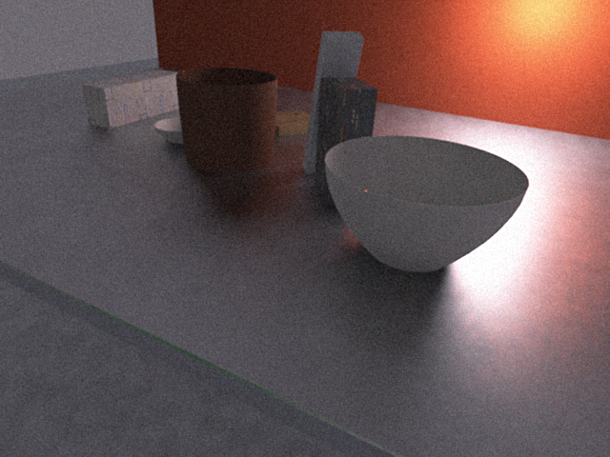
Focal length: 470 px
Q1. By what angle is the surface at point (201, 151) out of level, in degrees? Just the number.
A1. 86

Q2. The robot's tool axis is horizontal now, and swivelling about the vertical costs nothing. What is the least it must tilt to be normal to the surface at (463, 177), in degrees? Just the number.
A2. 23

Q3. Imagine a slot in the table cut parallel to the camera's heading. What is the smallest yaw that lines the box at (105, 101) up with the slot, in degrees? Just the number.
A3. 26

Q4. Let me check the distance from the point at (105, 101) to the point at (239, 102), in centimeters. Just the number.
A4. 42

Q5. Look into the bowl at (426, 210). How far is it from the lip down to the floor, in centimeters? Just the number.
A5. 12

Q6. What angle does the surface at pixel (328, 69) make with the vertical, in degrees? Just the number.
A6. 16

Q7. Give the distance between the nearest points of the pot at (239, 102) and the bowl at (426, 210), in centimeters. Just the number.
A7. 23

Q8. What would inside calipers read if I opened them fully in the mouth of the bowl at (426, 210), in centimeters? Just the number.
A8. 25

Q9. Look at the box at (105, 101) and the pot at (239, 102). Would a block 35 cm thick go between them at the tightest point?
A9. no

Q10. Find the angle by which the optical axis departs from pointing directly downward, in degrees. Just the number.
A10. 62

